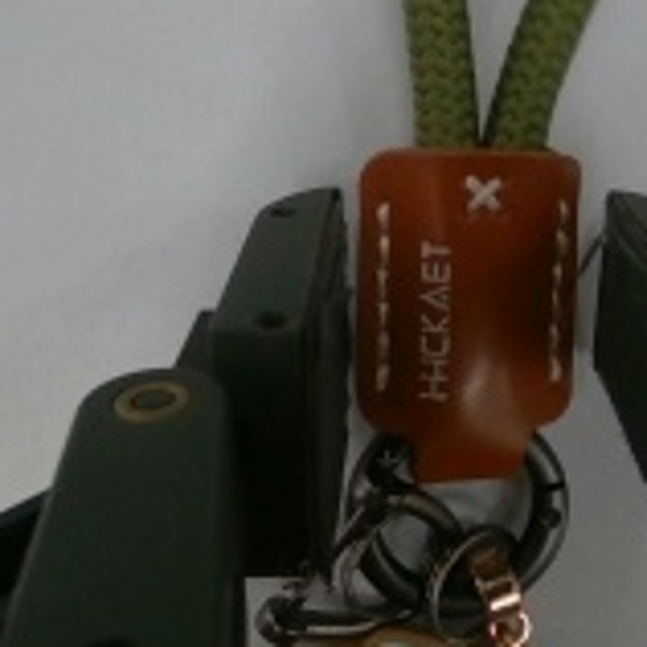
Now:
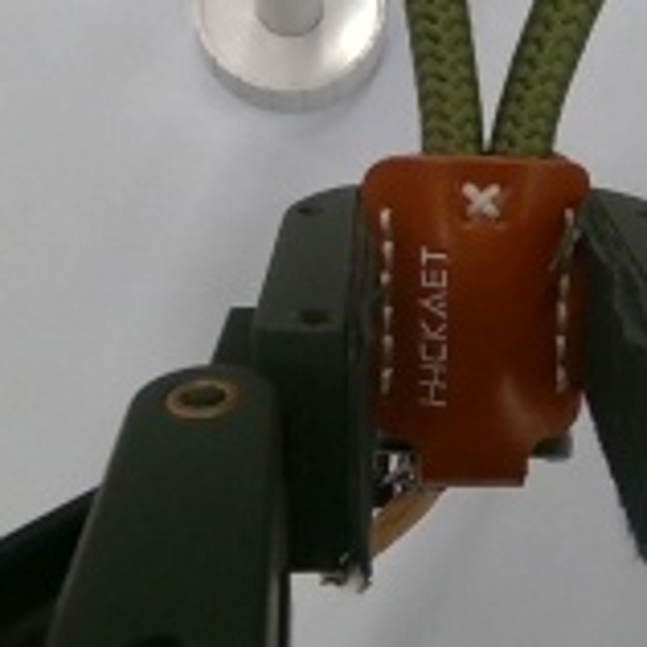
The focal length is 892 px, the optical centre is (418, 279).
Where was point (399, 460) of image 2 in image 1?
moved
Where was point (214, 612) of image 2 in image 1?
on the gripper
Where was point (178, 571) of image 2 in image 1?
on the gripper
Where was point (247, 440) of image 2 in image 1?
on the gripper
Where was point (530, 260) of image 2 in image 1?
moved
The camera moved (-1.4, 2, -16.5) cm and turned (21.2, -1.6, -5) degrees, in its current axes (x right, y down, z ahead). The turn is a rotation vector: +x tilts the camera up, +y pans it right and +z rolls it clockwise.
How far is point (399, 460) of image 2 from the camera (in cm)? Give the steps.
In image 1: it moved, so can't triangulate
Estimated depth ~ 10.6 cm
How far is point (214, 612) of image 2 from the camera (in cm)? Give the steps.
In image 1: it moves with the camera, so can't triangulate
Estimated depth ~ 5.5 cm
